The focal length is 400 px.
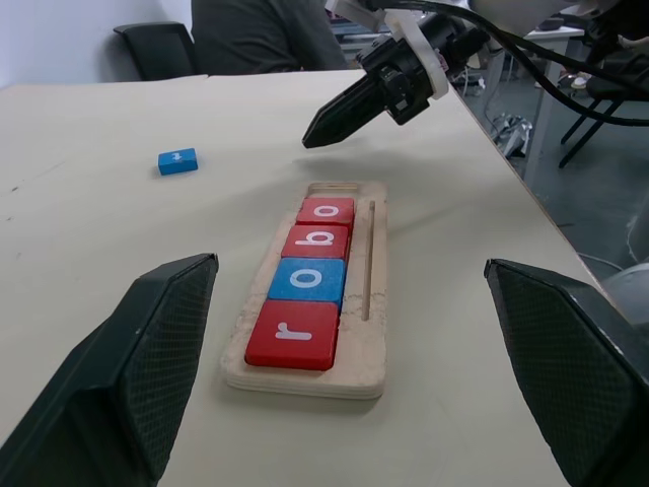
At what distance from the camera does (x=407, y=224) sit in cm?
22.8

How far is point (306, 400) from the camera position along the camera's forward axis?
0.134 m

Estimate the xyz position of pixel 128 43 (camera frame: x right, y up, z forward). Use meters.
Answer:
(-0.476, 0.510, 0.973)

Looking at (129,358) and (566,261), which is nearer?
(129,358)

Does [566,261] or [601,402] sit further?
[566,261]

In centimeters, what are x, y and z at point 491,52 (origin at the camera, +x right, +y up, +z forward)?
(12.0, 14.0, 28.0)

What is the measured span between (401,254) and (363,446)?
10.5 cm

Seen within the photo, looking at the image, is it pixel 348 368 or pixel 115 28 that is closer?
pixel 348 368

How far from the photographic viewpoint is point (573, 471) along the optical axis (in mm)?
67

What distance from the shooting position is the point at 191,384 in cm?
8.4

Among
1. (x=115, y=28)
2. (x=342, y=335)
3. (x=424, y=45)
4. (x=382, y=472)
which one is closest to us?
(x=382, y=472)

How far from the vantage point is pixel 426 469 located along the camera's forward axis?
11.0 centimetres

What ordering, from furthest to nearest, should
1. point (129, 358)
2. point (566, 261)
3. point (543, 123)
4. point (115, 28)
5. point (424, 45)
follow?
point (543, 123)
point (115, 28)
point (424, 45)
point (566, 261)
point (129, 358)

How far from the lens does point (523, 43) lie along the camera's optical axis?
0.837ft

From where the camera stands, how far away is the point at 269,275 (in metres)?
0.179

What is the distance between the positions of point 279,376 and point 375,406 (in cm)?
3.3

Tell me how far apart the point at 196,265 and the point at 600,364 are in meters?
0.077

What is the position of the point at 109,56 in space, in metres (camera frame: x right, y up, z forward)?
(-0.536, 0.488, 0.996)

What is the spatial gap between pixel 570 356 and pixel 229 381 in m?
0.105

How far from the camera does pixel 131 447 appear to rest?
0.060 m

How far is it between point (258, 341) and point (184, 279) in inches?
2.67

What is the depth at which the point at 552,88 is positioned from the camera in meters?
0.287

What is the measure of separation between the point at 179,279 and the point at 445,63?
26.9cm
